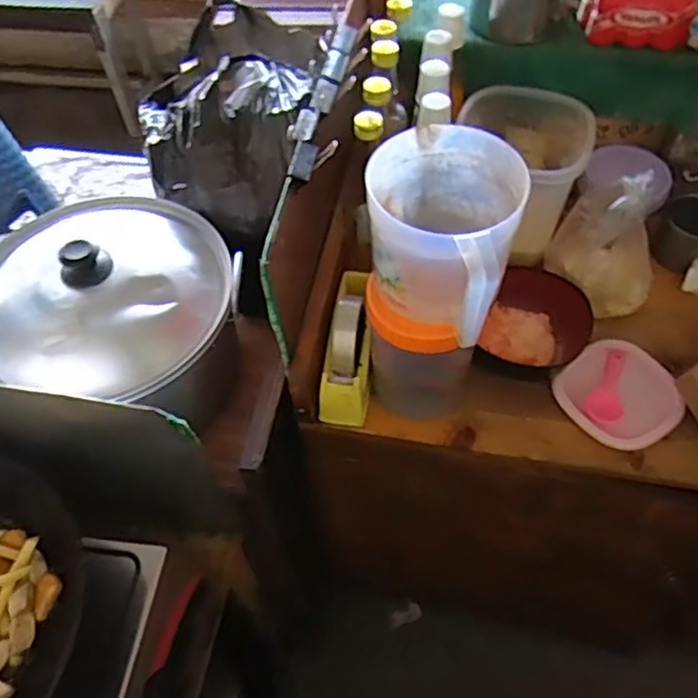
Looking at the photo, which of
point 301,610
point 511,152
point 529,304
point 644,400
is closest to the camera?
point 511,152

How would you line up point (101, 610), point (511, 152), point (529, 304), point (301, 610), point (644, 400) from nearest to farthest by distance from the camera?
point (511, 152), point (101, 610), point (644, 400), point (529, 304), point (301, 610)

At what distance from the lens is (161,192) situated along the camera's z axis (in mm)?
926

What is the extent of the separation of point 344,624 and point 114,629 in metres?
0.853

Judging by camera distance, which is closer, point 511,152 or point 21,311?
point 511,152

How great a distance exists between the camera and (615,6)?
2.739ft

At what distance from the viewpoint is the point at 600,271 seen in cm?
81.1

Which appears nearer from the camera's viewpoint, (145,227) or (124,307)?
(124,307)

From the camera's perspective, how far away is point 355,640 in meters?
1.451

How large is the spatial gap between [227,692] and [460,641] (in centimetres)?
51.8

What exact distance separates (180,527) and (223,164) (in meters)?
0.466

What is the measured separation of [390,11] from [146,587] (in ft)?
2.499

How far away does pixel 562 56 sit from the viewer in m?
0.904

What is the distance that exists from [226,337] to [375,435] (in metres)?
0.273

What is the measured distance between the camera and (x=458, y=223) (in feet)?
2.303

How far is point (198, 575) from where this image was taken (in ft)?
2.492

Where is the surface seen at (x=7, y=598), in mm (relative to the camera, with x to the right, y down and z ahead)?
(-336, 246, 644)

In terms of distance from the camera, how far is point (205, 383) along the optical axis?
896 mm

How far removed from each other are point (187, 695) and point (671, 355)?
0.719 meters

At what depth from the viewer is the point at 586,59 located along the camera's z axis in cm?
89.9

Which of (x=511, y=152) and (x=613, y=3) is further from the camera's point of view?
(x=613, y=3)

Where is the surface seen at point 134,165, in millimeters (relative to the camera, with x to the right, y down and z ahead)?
(-402, -343, 1222)

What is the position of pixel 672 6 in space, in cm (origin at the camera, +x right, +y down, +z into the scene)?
(40.2, -42.6, 81.1)
